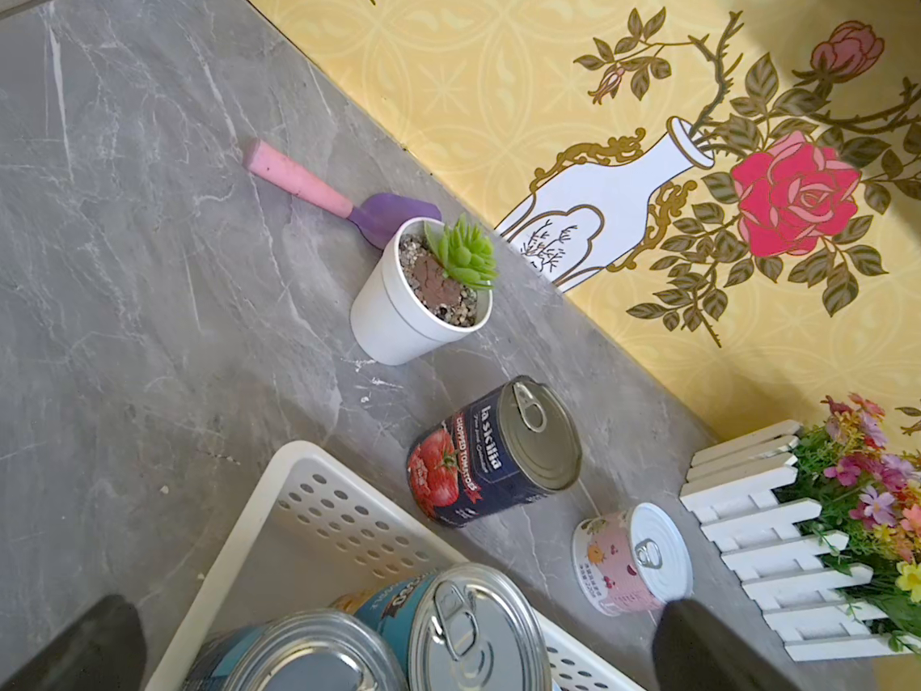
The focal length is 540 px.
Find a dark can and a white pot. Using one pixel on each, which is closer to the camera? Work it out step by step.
Dark can: at (496, 459), depth ≈ 34.2 cm
White pot: at (399, 330), depth ≈ 40.1 cm
Comparison: 34.2 < 40.1
Closer: dark can
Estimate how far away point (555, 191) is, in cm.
61.2
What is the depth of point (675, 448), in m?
0.652
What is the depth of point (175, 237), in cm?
39.1
